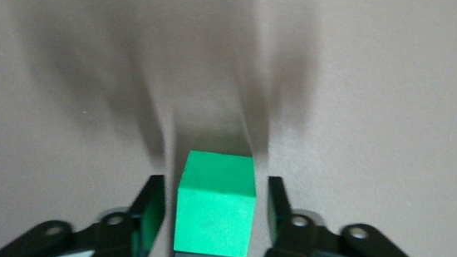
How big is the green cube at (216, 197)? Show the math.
Actual size ≈ 4.5 cm
Edges: (210, 255), (221, 154)
Size in the image = sqrt((221 - 210)^2 + (255 - 154)^2) = 102 px
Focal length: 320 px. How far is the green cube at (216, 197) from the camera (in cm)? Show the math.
Depth = focal length * actual size / size in the image = 320 * 4.5 / 102 = 14.1 cm
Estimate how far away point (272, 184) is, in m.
0.147
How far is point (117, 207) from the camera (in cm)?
17.5
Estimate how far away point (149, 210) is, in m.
0.131
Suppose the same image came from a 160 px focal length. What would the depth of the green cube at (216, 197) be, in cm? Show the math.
Depth = focal length * actual size / size in the image = 160 * 4.5 / 102 = 7.1 cm
